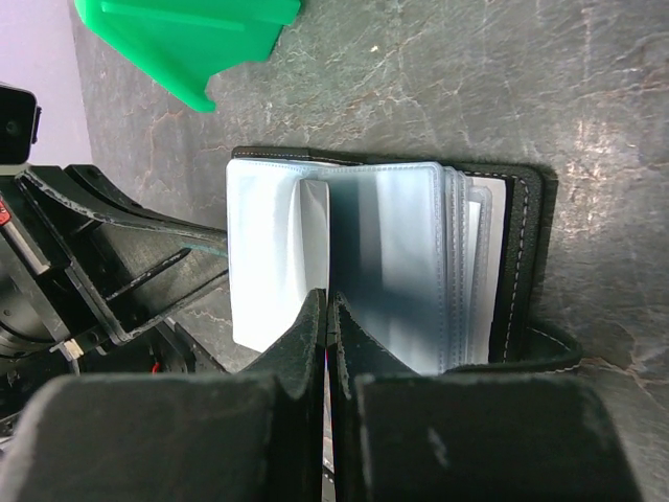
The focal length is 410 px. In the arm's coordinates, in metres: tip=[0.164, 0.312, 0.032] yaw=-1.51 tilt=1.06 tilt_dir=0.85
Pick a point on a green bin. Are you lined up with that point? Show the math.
Green bin: at (182, 41)
Spot straight below the gripper: (371, 288)
Error right in the image: about -0.052 m
Error up in the image: about 0.094 m
Image right, in the arm's axes = (cos(yaw), sin(yaw)) = (cos(-1.51), sin(-1.51)) = (0.061, -0.998)
Image up, in the arm's axes = (-sin(yaw), cos(yaw)) = (0.998, 0.061)
Move = error right * image right + error up * image up = -0.052 * (0.061, -0.998) + 0.094 * (0.998, 0.061) = (0.091, 0.058) m
New position = tip + move = (0.164, 0.312) + (0.091, 0.058) = (0.255, 0.370) m
Distance to move = sqrt(0.091^2 + 0.058^2) = 0.108 m
Lined up (within 0.02 m)? 0.108 >= 0.02, so no
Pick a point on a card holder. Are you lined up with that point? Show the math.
Card holder: at (526, 344)
Spot straight below the gripper: (371, 288)
Error right in the image: about 0.063 m
Error up in the image: about -0.002 m
Image right, in the arm's axes = (cos(yaw), sin(yaw)) = (cos(-1.51), sin(-1.51)) = (0.061, -0.998)
Image up, in the arm's axes = (-sin(yaw), cos(yaw)) = (0.998, 0.061)
Move = error right * image right + error up * image up = 0.063 * (0.061, -0.998) + (-0.002) * (0.998, 0.061) = (0.002, -0.063) m
New position = tip + move = (0.164, 0.312) + (0.002, -0.063) = (0.166, 0.249) m
Distance to move = sqrt(0.002^2 + (-0.063)^2) = 0.063 m
Lined up (within 0.02 m)? 0.063 >= 0.02, so no
